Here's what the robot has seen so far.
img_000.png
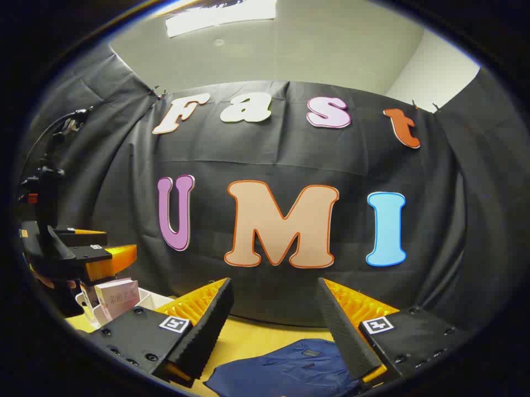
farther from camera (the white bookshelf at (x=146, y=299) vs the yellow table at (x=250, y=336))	the yellow table
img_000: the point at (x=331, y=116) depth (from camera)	61.5 cm
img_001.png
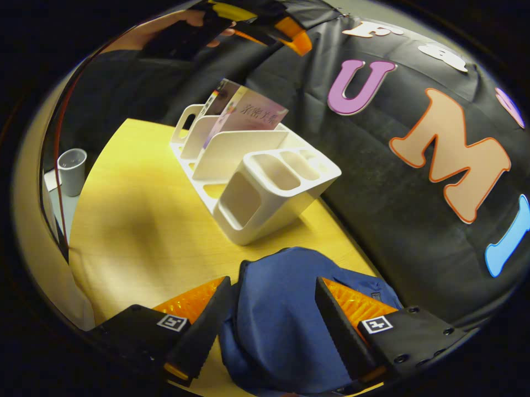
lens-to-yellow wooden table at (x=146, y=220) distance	22.0 cm
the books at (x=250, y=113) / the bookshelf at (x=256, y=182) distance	20.8 cm
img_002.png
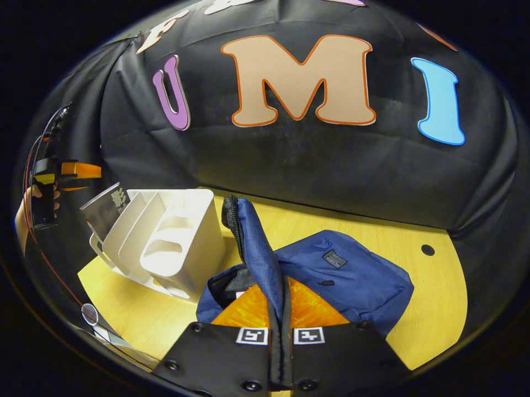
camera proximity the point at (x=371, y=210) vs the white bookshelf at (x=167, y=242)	the white bookshelf at (x=167, y=242)
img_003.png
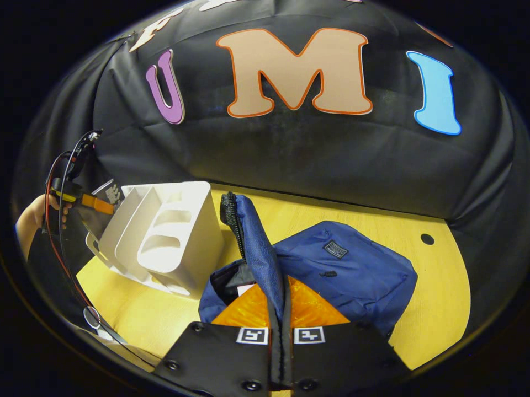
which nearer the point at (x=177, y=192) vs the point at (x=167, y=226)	the point at (x=167, y=226)
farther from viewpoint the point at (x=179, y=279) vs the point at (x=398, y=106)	the point at (x=398, y=106)
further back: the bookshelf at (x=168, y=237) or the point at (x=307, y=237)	the point at (x=307, y=237)
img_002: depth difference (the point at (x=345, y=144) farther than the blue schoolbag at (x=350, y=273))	8.5 cm
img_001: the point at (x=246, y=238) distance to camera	27.3 cm
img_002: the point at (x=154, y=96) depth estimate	47.9 cm
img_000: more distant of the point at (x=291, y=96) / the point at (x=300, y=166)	the point at (x=291, y=96)
